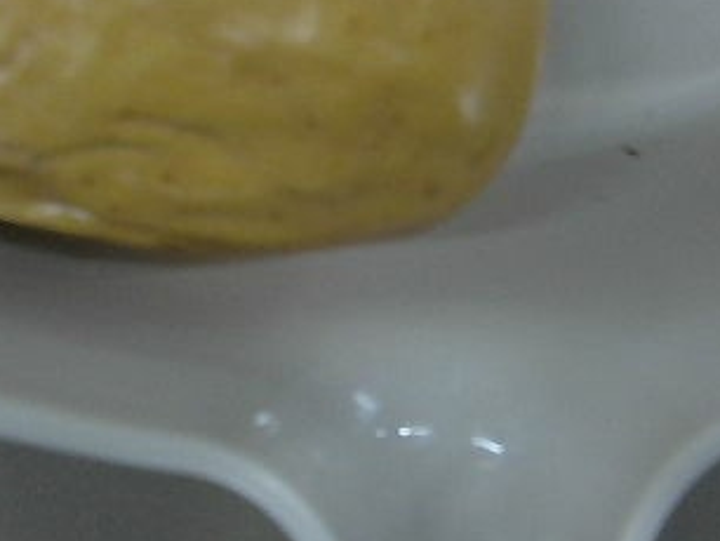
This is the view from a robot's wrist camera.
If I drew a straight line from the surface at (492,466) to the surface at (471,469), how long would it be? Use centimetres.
Just about 0.2 cm.
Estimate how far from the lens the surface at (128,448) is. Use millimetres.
I'd say 93 mm.
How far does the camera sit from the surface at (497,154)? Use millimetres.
Depth: 110 mm.
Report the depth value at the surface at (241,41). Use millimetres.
Approximately 94 mm.
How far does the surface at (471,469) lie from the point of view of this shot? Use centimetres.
Estimated at 11.2 cm.
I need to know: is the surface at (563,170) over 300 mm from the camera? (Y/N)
N
